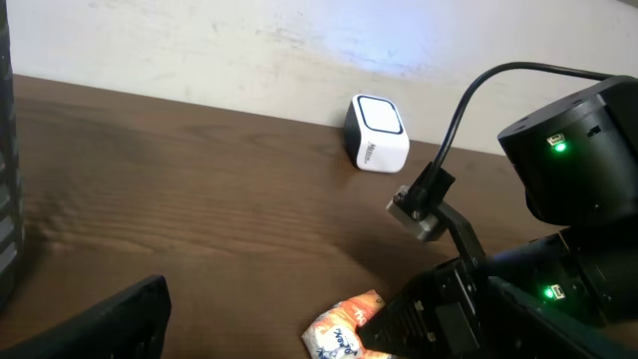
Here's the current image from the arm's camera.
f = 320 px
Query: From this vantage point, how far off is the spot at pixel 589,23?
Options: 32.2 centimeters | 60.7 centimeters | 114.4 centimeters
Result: 60.7 centimeters
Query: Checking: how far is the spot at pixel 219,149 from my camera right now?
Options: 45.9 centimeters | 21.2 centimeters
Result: 45.9 centimeters
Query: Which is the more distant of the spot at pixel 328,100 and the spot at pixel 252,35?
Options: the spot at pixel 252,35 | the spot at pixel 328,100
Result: the spot at pixel 328,100
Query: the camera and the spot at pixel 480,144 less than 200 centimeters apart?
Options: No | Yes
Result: Yes
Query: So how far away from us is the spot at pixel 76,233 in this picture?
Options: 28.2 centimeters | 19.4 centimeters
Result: 28.2 centimeters
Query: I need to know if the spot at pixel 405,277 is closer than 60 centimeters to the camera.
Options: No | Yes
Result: Yes
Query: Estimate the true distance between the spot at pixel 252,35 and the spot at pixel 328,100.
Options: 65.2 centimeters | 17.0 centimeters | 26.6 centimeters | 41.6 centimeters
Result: 17.0 centimeters
